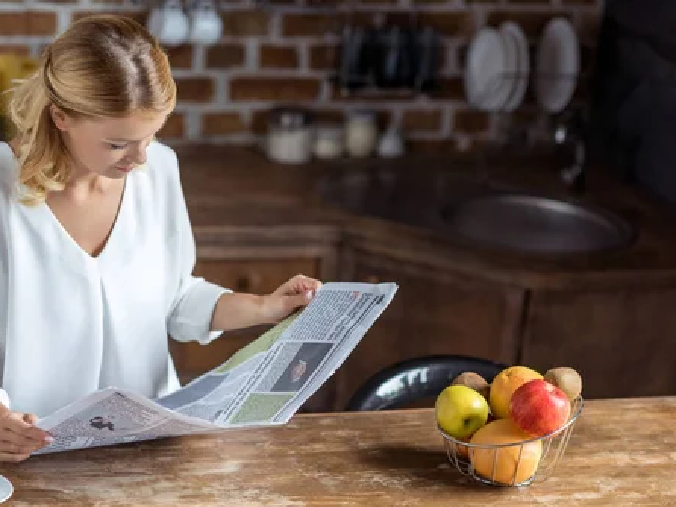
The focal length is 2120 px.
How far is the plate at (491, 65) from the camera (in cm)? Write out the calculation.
Endpoints: (489, 27), (489, 112)
Actual size ≈ 19.8 cm
Size in pixels = 112 − 27 = 85 px
Distance = focal length × actual size ÷ size in pixels = 2120 × 19.8 ÷ 85 = 493.8 cm
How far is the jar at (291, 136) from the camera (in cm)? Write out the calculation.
Endpoints: (287, 108), (287, 164)
Actual size ≈ 12.6 cm
Size in pixels = 164 − 108 = 56 px
Distance = focal length × actual size ÷ size in pixels = 2120 × 12.6 ÷ 56 = 477.0 cm
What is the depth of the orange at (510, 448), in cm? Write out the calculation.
Endpoints: (467, 452), (542, 452)
Actual size ≈ 10.1 cm
Size in pixels = 542 − 467 = 75 px
Distance = focal length × actual size ÷ size in pixels = 2120 × 10.1 ÷ 75 = 285.5 cm
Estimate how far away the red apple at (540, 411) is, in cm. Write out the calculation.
Endpoints: (509, 408), (571, 408)
Actual size ≈ 8.3 cm
Size in pixels = 571 − 509 = 62 px
Distance = focal length × actual size ÷ size in pixels = 2120 × 8.3 ÷ 62 = 283.8 cm
